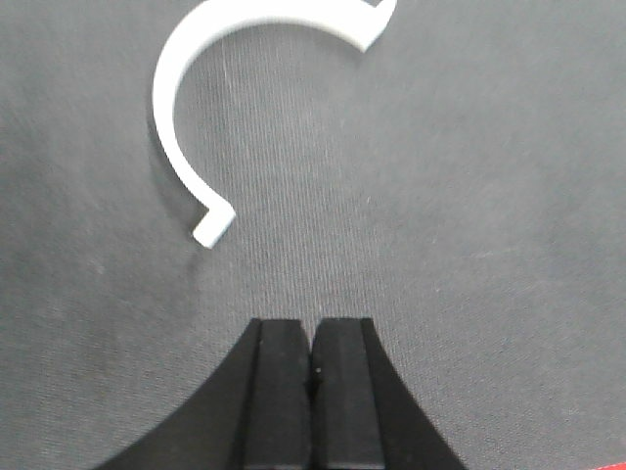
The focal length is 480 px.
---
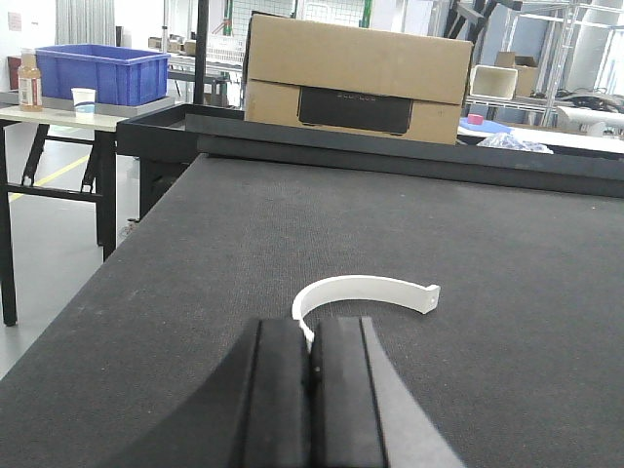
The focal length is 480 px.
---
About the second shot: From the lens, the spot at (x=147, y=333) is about 40 centimetres away.
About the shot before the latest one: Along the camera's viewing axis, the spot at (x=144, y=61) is 29 centimetres out.
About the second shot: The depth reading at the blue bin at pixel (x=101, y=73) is 149 centimetres.
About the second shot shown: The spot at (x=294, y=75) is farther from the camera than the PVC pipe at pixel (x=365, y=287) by 50 centimetres.
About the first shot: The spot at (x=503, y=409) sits 27 centimetres from the camera.
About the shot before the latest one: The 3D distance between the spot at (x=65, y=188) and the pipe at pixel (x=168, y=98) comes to 8 centimetres.
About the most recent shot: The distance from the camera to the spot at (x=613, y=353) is 44 centimetres.
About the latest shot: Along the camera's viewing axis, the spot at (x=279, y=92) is 99 centimetres out.
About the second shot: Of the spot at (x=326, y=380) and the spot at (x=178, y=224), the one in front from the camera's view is the spot at (x=326, y=380).
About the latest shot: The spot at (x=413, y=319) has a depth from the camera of 46 centimetres.
